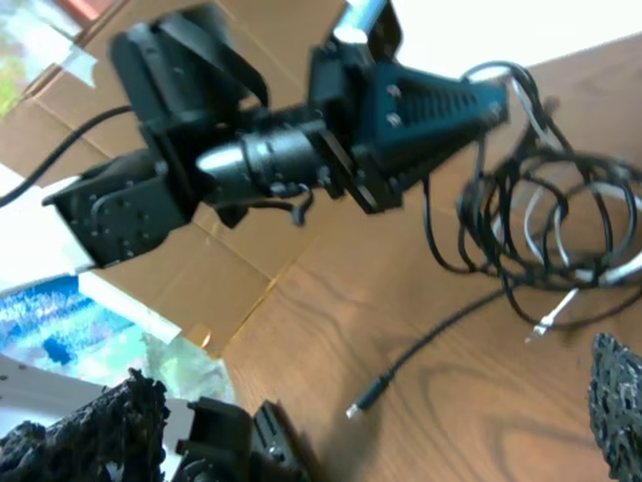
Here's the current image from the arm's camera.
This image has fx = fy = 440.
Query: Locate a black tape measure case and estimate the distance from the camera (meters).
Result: Can't see any black tape measure case
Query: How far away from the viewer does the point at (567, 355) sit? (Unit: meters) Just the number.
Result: 0.351
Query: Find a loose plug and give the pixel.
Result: (360, 405)
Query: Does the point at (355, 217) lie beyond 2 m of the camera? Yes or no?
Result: No
